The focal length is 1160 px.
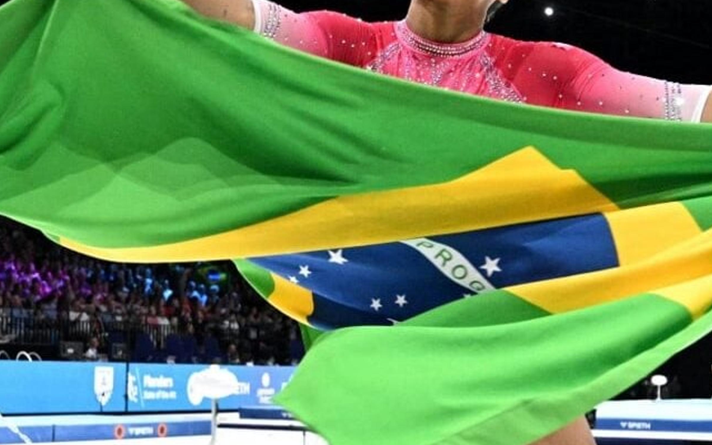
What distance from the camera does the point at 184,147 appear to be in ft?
6.79

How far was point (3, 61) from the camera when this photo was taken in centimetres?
220

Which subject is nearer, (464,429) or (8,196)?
(464,429)

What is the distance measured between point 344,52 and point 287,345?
12.5m

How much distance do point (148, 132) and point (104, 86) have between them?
120mm

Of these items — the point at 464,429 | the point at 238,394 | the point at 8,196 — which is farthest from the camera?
the point at 238,394

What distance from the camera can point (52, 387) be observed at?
9127 mm

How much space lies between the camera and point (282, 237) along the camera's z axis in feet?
6.46

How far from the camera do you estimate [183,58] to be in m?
2.06

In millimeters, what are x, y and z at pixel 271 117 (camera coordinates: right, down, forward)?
(-145, -180, 2001)

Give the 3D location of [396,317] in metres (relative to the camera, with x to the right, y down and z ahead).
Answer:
(0.07, 0.16, 2.01)

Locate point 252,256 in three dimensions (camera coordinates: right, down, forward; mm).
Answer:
(-184, 61, 2083)

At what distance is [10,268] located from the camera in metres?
14.2

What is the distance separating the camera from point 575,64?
2.04m

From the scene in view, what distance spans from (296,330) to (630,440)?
26.9 feet

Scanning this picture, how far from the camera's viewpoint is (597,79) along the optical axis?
202 centimetres

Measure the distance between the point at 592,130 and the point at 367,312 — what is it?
1.67ft

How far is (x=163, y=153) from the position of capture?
81.9 inches

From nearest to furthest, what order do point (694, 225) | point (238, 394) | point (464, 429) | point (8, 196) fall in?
1. point (464, 429)
2. point (694, 225)
3. point (8, 196)
4. point (238, 394)

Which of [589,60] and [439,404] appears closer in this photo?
[439,404]

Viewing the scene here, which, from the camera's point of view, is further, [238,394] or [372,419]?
[238,394]

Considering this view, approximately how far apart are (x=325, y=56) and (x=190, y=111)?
264 millimetres

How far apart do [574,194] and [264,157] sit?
0.54m
